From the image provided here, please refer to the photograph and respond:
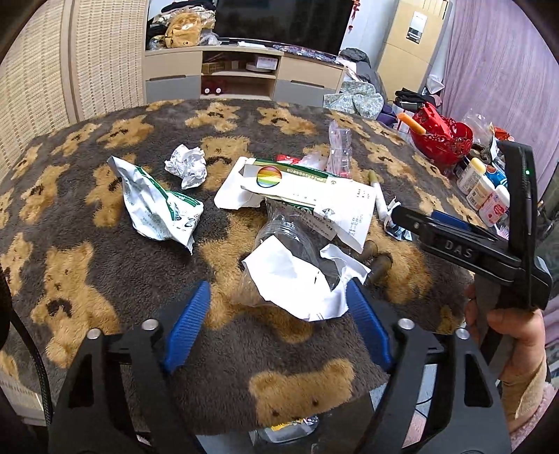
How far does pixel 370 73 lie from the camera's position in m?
1.40

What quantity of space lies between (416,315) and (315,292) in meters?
0.13

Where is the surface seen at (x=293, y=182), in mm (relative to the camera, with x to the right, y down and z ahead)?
(11, -35, 178)

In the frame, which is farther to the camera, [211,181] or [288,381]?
[211,181]

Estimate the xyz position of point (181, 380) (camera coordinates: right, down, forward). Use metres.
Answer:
(-0.067, 0.107, 0.107)

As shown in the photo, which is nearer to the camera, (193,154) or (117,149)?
(193,154)

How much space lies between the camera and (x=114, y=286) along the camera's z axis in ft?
0.44

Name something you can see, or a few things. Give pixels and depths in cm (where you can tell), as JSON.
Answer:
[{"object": "bench", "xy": [105, 279], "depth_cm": 13.5}, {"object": "flattened white carton", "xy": [300, 192], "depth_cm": 17.1}, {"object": "torn white paper", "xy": [297, 279], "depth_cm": 12.7}, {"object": "balled paper", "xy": [187, 166], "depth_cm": 20.4}, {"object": "clear plastic bottle", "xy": [280, 234]}, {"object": "crumpled green-and-white bag", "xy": [157, 206], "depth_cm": 15.6}]

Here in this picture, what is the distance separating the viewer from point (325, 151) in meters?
0.33

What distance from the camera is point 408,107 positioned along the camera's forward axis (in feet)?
4.26

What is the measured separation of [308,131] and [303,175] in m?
0.23

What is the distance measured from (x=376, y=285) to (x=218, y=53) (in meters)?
1.58

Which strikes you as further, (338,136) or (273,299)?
(338,136)

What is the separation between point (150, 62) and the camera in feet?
2.90

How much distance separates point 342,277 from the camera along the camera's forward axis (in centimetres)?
14.2

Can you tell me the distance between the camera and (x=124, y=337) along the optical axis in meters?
0.06

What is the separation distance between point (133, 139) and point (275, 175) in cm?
26.3

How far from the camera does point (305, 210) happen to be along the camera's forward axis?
16.6cm
